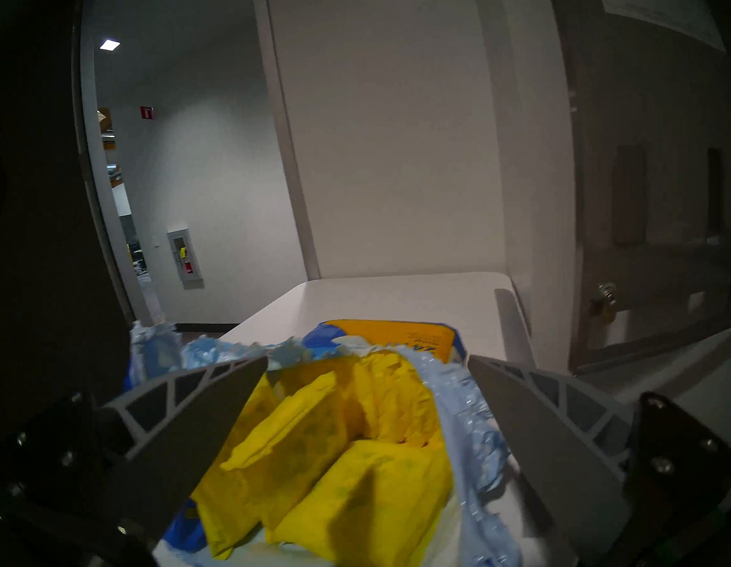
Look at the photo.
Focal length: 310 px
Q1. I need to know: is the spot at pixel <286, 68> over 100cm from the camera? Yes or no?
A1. No

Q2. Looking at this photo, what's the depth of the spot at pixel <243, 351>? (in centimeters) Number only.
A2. 21.8

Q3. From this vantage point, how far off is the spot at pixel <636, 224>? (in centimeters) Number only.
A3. 22.6

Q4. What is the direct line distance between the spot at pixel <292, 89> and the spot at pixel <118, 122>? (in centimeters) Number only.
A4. 350.9

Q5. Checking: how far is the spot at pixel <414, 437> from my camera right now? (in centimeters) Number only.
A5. 23.3

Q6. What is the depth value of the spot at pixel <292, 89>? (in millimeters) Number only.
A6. 637

